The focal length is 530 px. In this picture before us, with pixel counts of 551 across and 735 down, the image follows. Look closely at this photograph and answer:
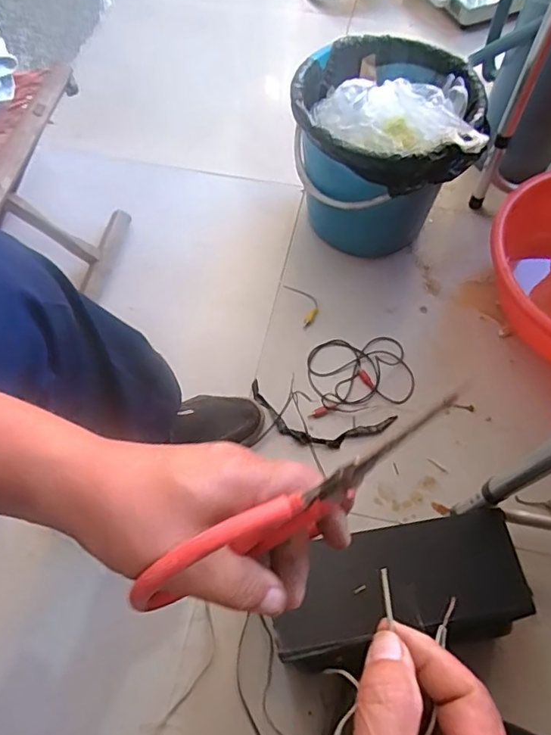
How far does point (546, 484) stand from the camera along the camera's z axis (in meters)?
0.753

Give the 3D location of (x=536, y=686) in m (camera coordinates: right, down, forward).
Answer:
(0.319, 0.389, 0.638)

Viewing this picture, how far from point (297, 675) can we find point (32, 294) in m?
0.506

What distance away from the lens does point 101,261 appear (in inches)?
35.21

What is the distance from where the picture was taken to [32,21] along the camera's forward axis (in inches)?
40.71

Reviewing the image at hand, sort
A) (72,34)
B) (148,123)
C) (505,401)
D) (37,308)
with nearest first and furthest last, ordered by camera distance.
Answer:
(37,308)
(505,401)
(72,34)
(148,123)

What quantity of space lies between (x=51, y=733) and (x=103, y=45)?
136.1 centimetres

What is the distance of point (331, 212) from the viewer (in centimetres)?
82.6

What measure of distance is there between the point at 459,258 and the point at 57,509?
2.736 ft

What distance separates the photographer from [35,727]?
25.03 inches

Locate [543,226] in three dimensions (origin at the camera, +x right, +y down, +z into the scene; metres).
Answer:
(0.457, -0.240, 0.887)

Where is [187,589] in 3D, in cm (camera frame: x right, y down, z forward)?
(-4.1, 10.3, 24.6)

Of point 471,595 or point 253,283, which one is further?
point 253,283

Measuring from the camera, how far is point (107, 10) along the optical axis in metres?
1.233

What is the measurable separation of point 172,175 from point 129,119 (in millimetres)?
456

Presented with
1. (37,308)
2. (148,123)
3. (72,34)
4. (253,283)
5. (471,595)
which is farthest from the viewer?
(148,123)

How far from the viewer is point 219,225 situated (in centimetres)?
98.2

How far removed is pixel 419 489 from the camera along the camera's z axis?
0.741m

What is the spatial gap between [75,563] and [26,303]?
51.0 centimetres

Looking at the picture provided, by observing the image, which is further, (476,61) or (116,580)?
(476,61)

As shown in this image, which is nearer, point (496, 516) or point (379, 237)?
point (496, 516)

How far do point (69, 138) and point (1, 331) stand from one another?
957 millimetres

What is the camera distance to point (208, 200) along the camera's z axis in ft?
3.301
